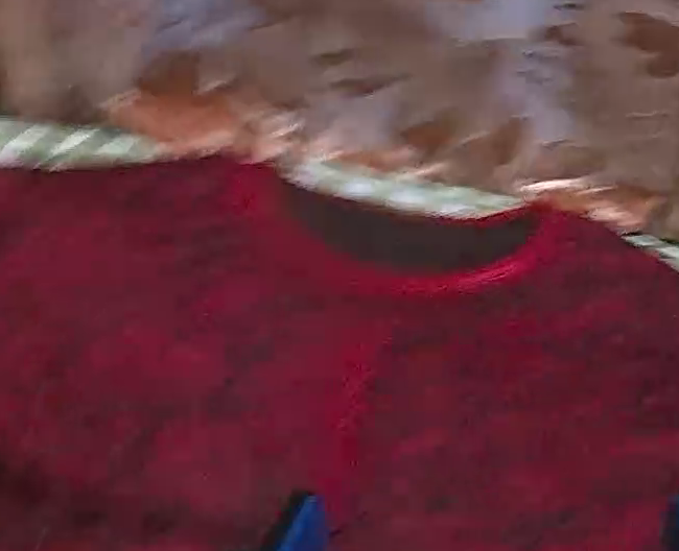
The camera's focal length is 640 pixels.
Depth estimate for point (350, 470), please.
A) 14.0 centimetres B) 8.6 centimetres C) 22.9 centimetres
C)
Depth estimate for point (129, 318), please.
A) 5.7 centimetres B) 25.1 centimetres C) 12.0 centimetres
B)
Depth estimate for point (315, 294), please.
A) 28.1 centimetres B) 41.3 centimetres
A)
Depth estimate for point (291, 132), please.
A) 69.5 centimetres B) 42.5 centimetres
B)
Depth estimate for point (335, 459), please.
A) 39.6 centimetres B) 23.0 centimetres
B)
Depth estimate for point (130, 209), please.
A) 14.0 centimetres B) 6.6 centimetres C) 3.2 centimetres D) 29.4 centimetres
D)
